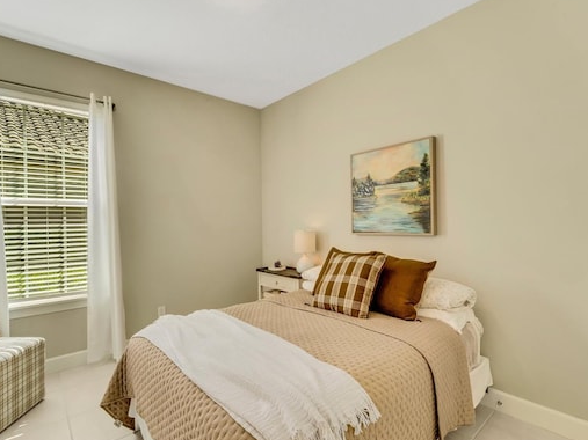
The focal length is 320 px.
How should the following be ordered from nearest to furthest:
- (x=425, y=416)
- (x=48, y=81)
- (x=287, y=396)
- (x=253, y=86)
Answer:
(x=287, y=396) → (x=425, y=416) → (x=48, y=81) → (x=253, y=86)

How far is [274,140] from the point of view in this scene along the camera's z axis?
3.79 m

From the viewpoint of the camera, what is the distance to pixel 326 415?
1.05 metres

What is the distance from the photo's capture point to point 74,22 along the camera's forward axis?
7.25 feet

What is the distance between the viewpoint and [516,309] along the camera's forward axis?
2035 millimetres

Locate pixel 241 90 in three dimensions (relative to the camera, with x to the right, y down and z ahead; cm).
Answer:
(-57, -140, 342)

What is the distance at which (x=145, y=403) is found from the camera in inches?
57.0

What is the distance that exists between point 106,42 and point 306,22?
5.21 ft

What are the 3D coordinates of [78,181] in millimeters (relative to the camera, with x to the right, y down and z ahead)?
(-1903, -341, 2709)

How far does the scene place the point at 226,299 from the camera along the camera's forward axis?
12.0ft

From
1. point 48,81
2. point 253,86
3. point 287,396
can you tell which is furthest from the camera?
point 253,86

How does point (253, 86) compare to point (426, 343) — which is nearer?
point (426, 343)

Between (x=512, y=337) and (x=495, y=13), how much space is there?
2070 millimetres

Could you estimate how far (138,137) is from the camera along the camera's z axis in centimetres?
299

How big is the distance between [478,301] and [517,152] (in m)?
0.99

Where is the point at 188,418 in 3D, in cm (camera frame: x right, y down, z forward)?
(-39, 74, 115)

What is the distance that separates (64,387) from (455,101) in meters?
3.54

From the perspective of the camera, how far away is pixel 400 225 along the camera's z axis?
8.31 ft

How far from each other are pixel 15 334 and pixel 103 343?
2.07 ft

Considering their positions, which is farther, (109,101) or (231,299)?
(231,299)

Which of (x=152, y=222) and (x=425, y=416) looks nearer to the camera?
(x=425, y=416)

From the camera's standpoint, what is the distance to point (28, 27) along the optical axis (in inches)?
88.1

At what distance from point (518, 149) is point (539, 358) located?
126cm
